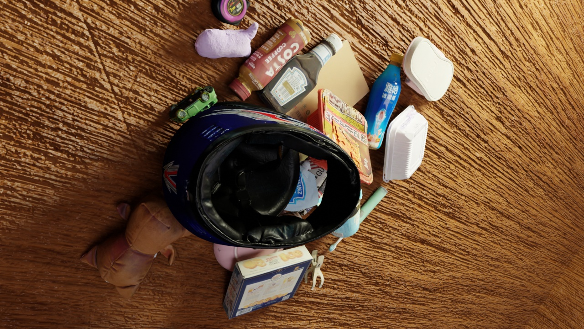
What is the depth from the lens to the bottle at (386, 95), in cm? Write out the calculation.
Opposite edges: (403, 56), (369, 148)
Actual size across the line of sight ≈ 22.4 cm
Size in the image = √((403 - 369)² + (148 - 56)²) = 98 px
Focal length ≈ 420 px
Depth = focal length · actual size / size in the image = 420 · 22.4 / 98 = 96.0 cm
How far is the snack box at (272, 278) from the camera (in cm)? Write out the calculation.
Opposite edges: (225, 293), (310, 264)
Actual size across the line of sight ≈ 21.2 cm
Size in the image = √((310 - 225)² + (293 - 264)²) = 90 px
Depth = focal length · actual size / size in the image = 420 · 21.2 / 90 = 98.9 cm
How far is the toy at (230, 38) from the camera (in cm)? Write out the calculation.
Opposite edges: (194, 43), (255, 35)
Actual size across the line of sight ≈ 10.6 cm
Size in the image = √((255 - 194)² + (43 - 35)²) = 62 px
Depth = focal length · actual size / size in the image = 420 · 10.6 / 62 = 71.8 cm
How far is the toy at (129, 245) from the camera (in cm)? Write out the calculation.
Opposite edges: (168, 206), (103, 279)
Actual size across the line of sight ≈ 18.0 cm
Size in the image = √((168 - 103)² + (279 - 206)²) = 98 px
Depth = focal length · actual size / size in the image = 420 · 18.0 / 98 = 77.1 cm
